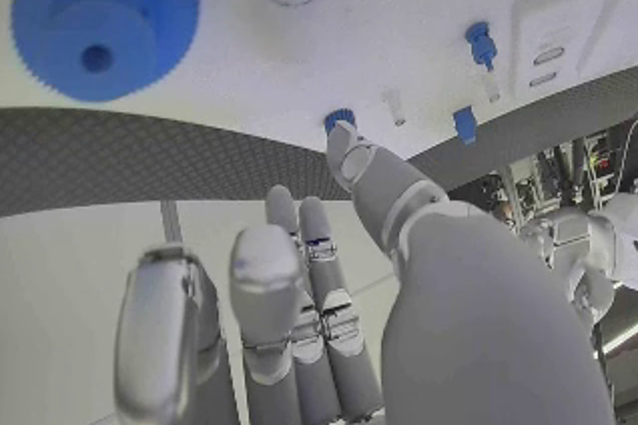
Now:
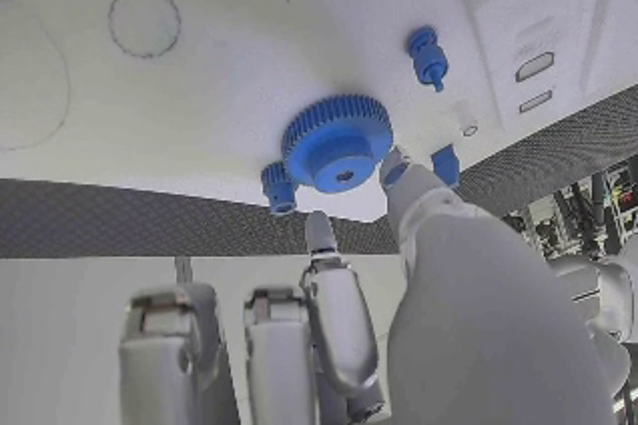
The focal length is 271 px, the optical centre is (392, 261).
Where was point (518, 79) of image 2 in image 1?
[535, 63]
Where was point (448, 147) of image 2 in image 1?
[468, 108]
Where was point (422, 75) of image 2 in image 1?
[478, 57]
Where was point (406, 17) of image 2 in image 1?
[472, 14]
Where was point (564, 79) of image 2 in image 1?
[567, 65]
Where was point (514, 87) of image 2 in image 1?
[531, 68]
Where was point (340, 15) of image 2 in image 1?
[433, 6]
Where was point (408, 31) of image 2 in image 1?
[471, 23]
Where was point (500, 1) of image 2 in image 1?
[538, 14]
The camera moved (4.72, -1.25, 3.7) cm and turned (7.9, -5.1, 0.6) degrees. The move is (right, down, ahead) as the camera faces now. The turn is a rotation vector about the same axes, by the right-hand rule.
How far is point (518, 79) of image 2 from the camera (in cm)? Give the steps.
Same point in image 1: (535, 63)
Lens distortion: too large to triangulate
Depth by eye ≈ 13.0 cm
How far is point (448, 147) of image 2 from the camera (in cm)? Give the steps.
Same point in image 1: (468, 108)
Lens distortion: too large to triangulate
Depth by eye ≈ 19.7 cm
